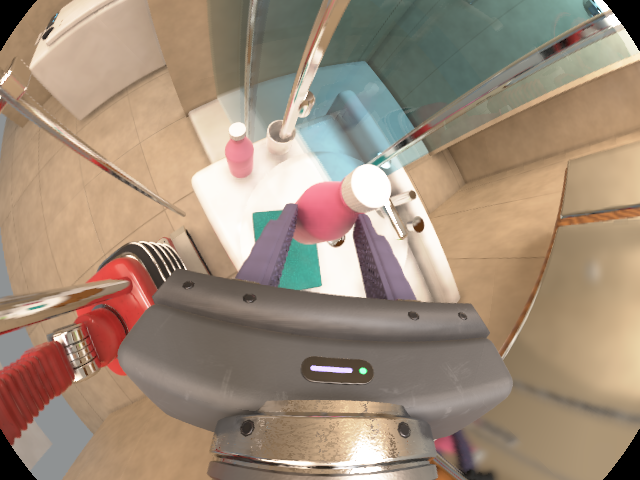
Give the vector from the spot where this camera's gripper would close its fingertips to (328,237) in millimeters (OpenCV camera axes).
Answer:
(2, 16, -12)

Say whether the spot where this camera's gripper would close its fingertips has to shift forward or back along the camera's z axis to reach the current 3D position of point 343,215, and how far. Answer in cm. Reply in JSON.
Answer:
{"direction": "back", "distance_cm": 4.7}

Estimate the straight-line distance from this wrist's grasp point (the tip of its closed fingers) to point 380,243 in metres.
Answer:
0.07

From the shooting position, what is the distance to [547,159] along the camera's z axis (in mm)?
1034

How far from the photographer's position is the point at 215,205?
1.665ft

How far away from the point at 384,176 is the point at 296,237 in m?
0.14

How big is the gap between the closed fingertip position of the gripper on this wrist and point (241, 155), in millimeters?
304

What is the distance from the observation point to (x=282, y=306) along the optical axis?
7.1cm

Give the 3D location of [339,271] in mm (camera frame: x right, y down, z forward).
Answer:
(50, 81, 573)

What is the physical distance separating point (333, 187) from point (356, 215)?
0.03 meters

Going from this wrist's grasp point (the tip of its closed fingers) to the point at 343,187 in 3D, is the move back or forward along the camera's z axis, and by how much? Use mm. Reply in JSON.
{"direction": "back", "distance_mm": 73}

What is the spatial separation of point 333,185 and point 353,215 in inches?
1.08

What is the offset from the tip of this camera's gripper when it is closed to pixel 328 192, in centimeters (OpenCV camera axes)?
(0.1, -1.7, -4.4)

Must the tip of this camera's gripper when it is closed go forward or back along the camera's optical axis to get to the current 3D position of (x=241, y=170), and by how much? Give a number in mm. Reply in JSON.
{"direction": "forward", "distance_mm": 267}

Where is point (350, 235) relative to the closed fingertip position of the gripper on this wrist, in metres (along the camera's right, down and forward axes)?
(0.075, 0.007, 0.381)

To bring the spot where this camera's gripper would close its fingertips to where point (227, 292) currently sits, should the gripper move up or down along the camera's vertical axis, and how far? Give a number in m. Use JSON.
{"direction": "down", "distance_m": 0.037}

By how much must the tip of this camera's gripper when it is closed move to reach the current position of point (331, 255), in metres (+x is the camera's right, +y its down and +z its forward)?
(0.024, 0.058, 0.362)

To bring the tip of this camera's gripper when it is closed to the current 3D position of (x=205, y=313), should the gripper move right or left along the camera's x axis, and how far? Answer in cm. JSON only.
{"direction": "left", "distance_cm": 4.2}

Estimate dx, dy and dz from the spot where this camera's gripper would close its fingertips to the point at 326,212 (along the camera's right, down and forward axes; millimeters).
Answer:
(-1, -2, -40)

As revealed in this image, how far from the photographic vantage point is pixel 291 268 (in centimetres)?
52.6
